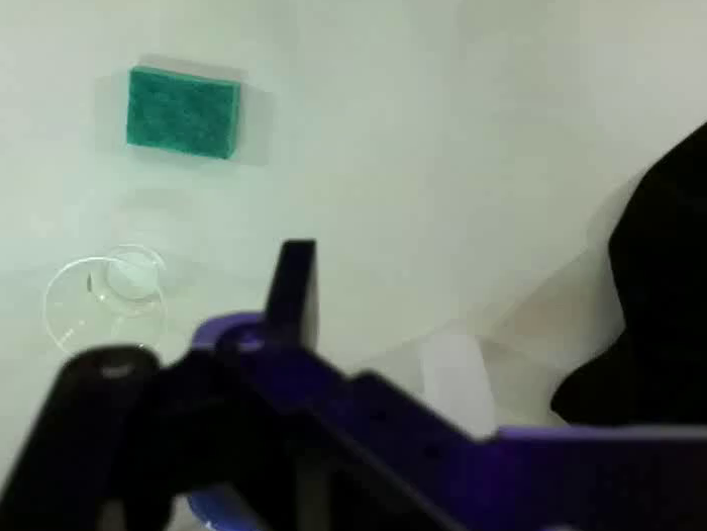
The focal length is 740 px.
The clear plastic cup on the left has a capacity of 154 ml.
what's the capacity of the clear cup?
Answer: The clear cup's capacity is 154 ml.
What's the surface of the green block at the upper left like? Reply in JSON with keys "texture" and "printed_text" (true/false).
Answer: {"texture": "rough, mottled", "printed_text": false}
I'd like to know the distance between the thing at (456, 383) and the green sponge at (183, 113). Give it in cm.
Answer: 30.0
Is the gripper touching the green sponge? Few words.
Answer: No, it's well away from it.
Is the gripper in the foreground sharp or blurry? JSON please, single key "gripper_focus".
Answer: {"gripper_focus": "blurry"}
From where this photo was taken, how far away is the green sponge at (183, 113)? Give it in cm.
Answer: 57.9
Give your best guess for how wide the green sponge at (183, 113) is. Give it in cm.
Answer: 8.6
